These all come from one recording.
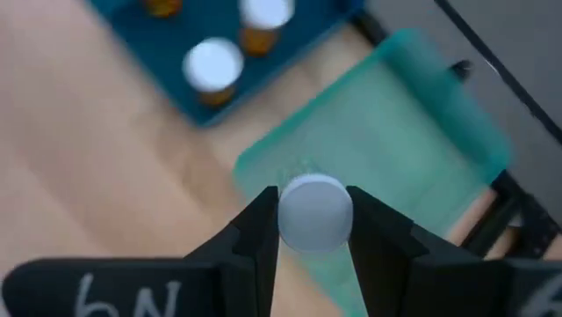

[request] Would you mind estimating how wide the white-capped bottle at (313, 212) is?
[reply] 0.024 metres
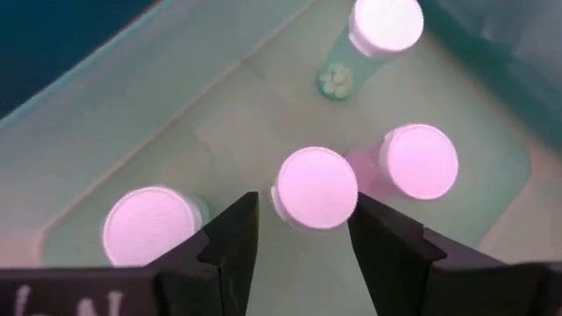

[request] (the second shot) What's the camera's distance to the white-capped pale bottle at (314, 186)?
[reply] 0.084 metres
